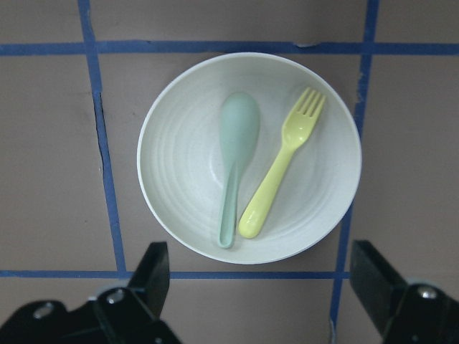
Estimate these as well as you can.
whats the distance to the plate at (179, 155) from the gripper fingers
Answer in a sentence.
The gap between the jaw tips and the plate at (179, 155) is about 177 millimetres.
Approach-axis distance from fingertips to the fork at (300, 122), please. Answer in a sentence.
Projected onto the approach axis, the distance from the fingertips to the fork at (300, 122) comes to 158 millimetres.
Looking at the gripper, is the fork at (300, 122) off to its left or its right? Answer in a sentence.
To line up with the fork at (300, 122), the gripper must shift right.
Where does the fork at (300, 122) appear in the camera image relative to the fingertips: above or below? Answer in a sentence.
The fork at (300, 122) appears above the fingertips in the camera image.
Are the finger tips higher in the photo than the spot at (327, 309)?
Yes.
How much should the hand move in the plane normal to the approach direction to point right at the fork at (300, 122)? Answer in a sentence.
To line the gripper up with the fork at (300, 122) in its own frame, it should move 43 millimetres right and 51 millimetres up.
